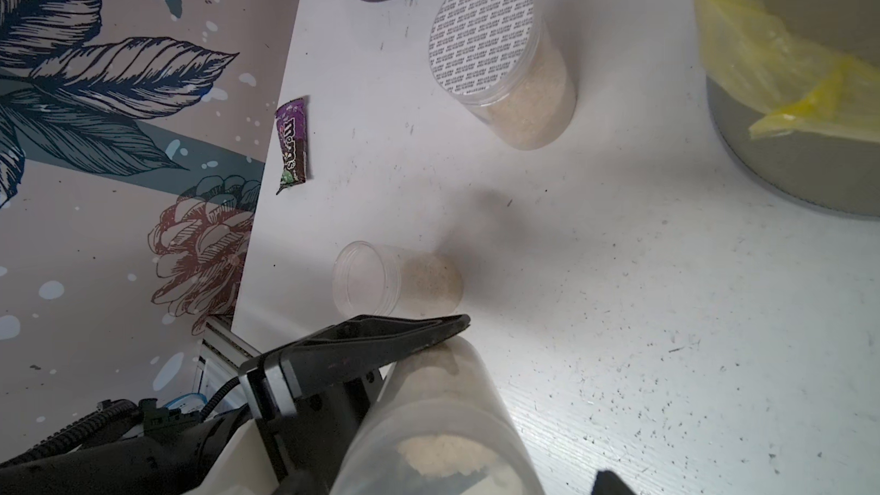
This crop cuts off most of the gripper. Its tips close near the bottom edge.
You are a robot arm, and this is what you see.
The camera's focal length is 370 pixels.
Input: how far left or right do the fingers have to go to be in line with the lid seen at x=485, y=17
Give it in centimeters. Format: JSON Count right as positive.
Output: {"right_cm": 2.1}
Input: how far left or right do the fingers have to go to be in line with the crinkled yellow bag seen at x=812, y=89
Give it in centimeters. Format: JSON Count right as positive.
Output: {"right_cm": 12.2}
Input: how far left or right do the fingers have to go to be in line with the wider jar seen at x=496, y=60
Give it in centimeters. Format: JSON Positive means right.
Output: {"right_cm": 2.8}
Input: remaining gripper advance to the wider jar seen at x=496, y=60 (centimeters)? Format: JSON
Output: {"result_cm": 22.3}
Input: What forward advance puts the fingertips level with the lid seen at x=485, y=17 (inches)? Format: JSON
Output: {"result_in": 9.5}
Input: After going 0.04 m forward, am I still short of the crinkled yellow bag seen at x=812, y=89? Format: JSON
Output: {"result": true}
